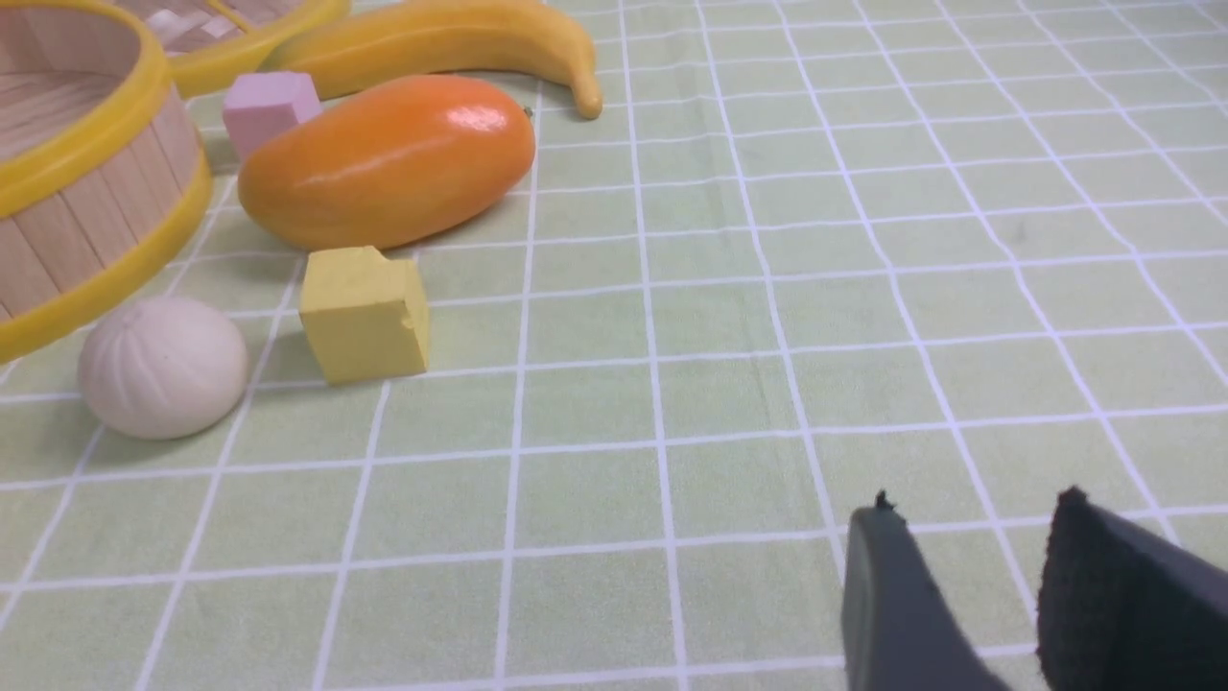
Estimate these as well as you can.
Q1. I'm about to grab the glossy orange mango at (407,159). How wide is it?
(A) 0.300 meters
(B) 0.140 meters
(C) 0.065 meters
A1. C

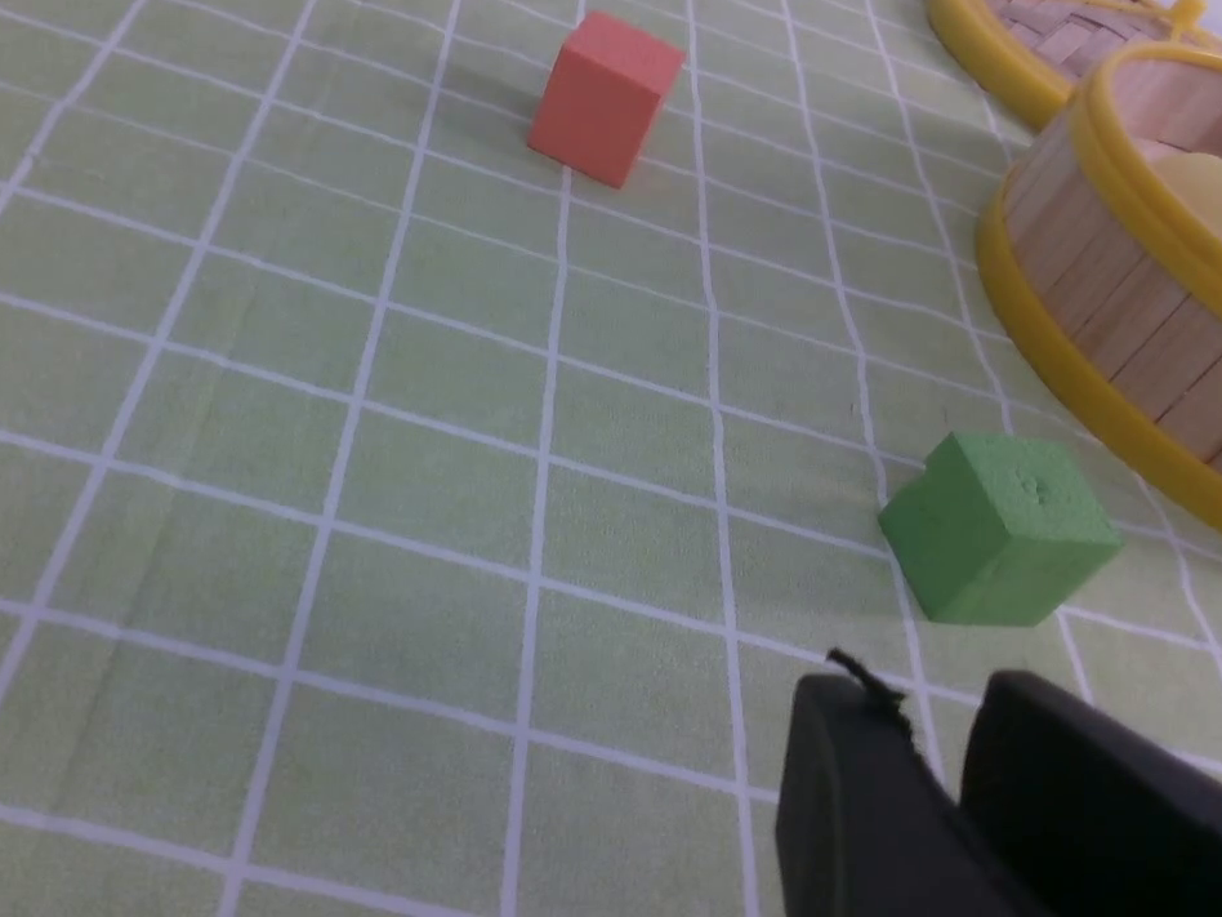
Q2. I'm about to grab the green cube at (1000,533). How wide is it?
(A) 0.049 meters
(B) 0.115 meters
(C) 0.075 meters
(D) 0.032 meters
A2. A

